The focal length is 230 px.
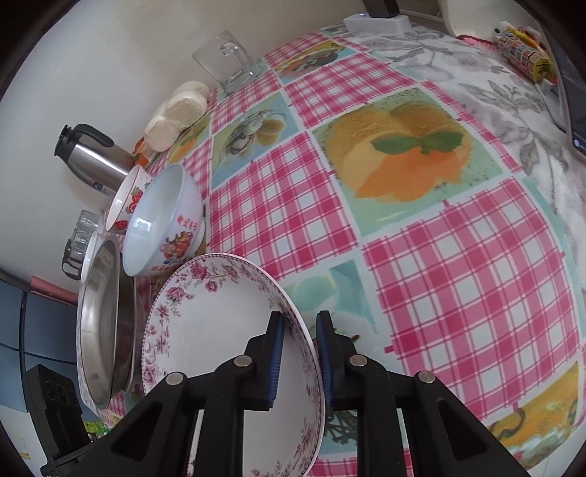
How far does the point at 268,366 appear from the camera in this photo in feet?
0.26

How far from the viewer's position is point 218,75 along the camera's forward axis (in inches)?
11.79

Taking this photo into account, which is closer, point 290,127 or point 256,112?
point 290,127

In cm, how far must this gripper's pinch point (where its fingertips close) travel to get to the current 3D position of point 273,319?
2.4

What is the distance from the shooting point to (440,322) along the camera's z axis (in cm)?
9.6

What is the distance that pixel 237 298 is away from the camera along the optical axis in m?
0.15

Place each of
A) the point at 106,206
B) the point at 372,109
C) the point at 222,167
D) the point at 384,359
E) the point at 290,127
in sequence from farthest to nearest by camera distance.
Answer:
the point at 106,206 → the point at 222,167 → the point at 290,127 → the point at 372,109 → the point at 384,359

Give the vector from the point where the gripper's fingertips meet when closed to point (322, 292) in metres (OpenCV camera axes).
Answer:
(0.014, -0.016, 0.004)

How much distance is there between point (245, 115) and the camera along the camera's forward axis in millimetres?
251

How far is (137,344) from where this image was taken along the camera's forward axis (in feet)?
0.58

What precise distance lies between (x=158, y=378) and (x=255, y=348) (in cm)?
14.7

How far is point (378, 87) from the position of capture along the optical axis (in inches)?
6.37

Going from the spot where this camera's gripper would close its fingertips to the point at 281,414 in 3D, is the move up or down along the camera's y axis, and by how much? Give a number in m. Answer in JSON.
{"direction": "down", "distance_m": 0.058}

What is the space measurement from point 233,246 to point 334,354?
0.423 feet

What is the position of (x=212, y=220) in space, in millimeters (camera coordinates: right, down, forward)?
(-83, -38, 209)

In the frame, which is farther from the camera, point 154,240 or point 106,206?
point 106,206

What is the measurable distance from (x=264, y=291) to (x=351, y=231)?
2.54 inches

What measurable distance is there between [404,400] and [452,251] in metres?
0.08

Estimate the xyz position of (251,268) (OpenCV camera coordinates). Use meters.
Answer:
(-0.027, 0.006, 0.131)

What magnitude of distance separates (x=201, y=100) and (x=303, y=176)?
329mm

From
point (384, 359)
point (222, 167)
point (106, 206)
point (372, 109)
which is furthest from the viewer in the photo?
point (106, 206)

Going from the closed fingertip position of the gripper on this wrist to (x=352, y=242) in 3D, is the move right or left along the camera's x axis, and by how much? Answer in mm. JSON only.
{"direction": "right", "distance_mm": 32}

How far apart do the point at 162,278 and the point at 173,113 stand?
31.4cm

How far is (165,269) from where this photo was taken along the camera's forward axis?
16.8cm

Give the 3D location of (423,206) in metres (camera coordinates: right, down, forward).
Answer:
(0.076, -0.031, 0.117)

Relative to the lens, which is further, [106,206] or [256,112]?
[106,206]

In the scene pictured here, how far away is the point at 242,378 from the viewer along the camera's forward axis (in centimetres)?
7.0
